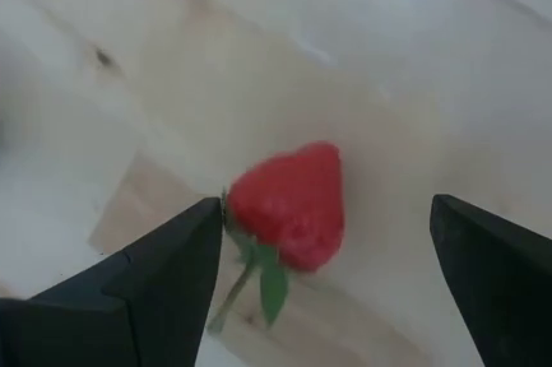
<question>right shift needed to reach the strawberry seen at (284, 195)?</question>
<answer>No</answer>
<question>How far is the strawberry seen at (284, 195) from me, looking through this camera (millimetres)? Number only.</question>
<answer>100</answer>
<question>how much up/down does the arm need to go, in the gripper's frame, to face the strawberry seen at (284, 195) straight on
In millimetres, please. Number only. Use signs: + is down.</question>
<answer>-8</answer>
